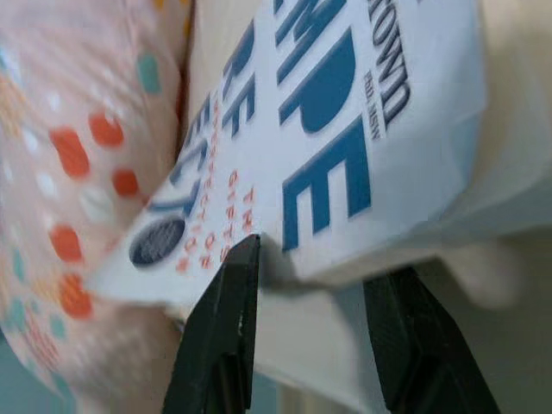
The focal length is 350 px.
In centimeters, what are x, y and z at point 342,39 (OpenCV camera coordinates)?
(2.0, -4.8, 10.3)

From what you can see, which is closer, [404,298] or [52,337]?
[404,298]

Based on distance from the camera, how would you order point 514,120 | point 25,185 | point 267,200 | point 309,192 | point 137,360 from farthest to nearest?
point 137,360 > point 25,185 > point 267,200 > point 309,192 > point 514,120

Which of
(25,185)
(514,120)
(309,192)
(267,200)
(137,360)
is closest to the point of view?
(514,120)

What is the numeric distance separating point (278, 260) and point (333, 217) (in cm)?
2.6

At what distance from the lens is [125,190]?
277 mm

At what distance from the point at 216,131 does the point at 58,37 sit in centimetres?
15.2

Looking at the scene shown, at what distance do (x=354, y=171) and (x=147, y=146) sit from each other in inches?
9.73

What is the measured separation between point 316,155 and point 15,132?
0.807 ft

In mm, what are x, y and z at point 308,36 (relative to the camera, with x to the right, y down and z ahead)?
(12, -59, 126)

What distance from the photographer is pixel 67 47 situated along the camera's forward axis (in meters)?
0.248

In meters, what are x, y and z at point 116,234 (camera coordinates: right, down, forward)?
(-0.125, 0.026, 0.273)

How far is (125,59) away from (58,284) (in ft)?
0.584

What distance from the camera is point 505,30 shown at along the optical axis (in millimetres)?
68

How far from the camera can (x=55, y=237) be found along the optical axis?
253mm

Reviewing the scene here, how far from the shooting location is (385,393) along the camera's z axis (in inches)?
3.17

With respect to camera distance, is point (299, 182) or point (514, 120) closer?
point (514, 120)

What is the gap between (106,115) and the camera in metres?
0.263

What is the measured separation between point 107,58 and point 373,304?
26.8 cm

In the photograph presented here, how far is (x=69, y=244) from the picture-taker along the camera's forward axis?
256mm

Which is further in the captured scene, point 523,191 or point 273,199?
point 273,199

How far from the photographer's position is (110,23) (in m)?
0.261

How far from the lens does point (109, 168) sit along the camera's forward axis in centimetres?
26.7
